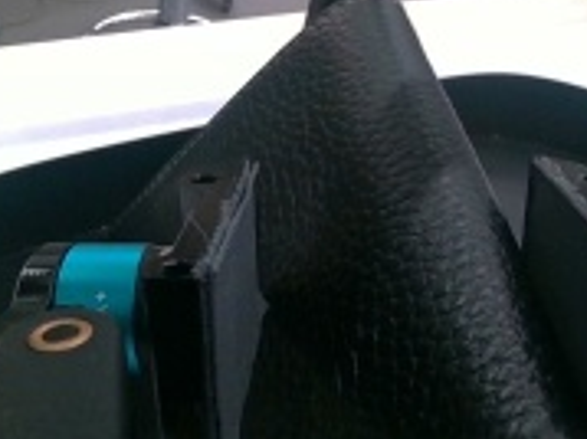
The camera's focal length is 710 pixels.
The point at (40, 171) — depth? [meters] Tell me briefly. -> Maybe 0.183 m.
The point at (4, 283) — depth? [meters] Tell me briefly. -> Maybe 0.188 m.
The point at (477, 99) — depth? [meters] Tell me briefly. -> Maybe 0.262 m.
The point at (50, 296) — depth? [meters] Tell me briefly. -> Maybe 0.081 m.
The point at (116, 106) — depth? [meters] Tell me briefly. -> Maybe 0.273 m.
